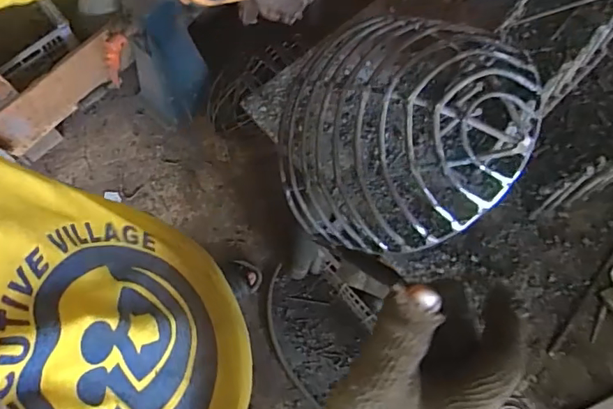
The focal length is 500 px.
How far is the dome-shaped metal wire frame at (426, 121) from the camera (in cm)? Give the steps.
Endpoints: (278, 134), (539, 134)
Actual span ≈ 22.7 cm
Span in the image = 539 - 278 = 261 px
Depth = focal length × actual span / span in the image = 500 × 22.7 / 261 = 43.5 cm
